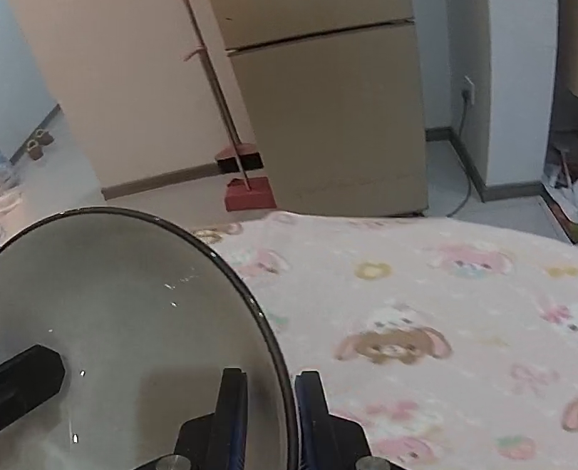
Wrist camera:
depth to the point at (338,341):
37.9 centimetres.
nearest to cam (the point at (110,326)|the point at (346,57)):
The point at (110,326).
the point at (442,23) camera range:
151.6 centimetres.
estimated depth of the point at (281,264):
46.2 centimetres.
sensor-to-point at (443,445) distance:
28.9 centimetres.
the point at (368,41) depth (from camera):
109.6 centimetres.
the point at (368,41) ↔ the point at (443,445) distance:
106.0 centimetres.
